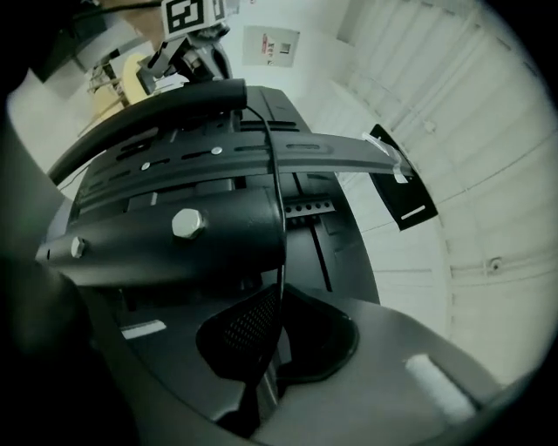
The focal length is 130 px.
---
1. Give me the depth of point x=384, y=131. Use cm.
23.4 centimeters
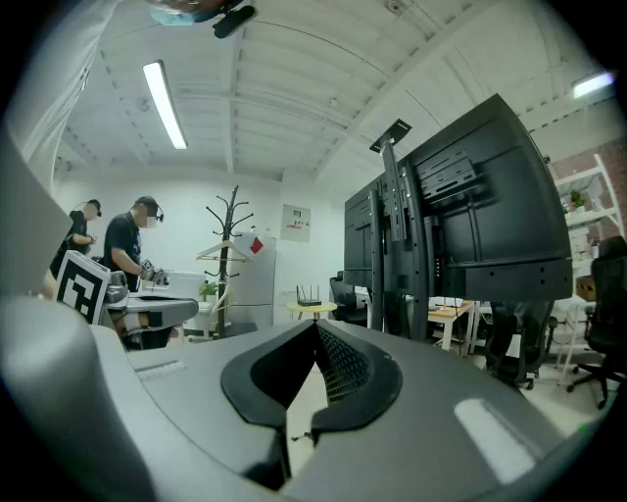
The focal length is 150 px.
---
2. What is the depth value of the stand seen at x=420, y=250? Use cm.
41.1 centimeters
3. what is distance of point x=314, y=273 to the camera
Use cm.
234.9 centimeters
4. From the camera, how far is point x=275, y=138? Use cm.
181.6 centimeters
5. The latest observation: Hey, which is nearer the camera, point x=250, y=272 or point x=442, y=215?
Point x=442, y=215
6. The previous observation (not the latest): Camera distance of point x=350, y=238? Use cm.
23.3 centimeters
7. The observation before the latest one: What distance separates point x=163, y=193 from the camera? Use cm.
10.5 centimeters
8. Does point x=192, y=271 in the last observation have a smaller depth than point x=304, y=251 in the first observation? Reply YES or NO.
NO
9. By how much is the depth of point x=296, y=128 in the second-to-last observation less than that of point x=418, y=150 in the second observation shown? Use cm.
28.9 centimeters
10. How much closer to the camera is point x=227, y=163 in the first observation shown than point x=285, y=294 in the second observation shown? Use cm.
200.2 centimeters
